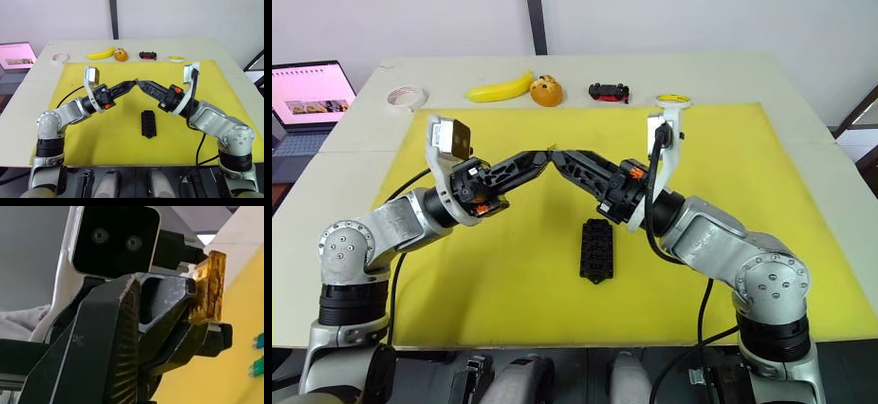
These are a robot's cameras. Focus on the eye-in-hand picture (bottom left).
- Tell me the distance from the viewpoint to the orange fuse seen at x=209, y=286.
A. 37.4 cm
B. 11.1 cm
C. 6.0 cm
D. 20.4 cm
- B. 11.1 cm
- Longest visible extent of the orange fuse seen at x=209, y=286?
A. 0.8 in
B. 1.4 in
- A. 0.8 in
